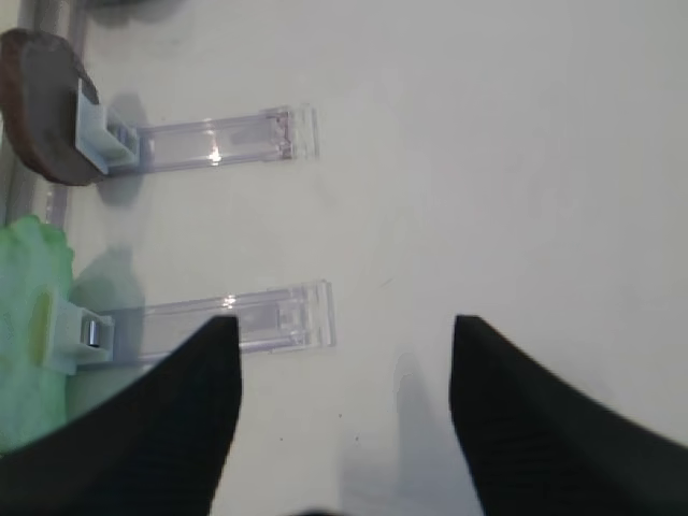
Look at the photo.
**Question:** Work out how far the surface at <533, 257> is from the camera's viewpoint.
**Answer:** 12.4 inches

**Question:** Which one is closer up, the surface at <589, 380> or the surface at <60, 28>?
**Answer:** the surface at <589, 380>

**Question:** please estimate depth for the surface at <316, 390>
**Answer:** 11.6 inches

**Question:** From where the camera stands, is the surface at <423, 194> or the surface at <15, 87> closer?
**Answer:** the surface at <15, 87>

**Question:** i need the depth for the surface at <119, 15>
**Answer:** 15.6 inches

